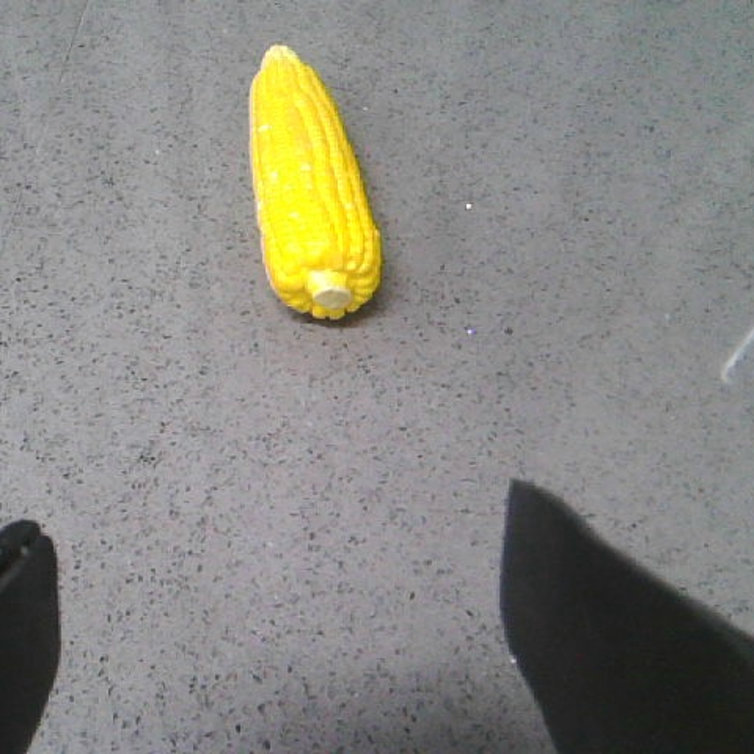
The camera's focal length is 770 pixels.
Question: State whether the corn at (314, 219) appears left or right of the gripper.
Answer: I'm going with right.

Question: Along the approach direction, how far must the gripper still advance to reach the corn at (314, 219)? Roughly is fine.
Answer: Approximately 22 centimetres.

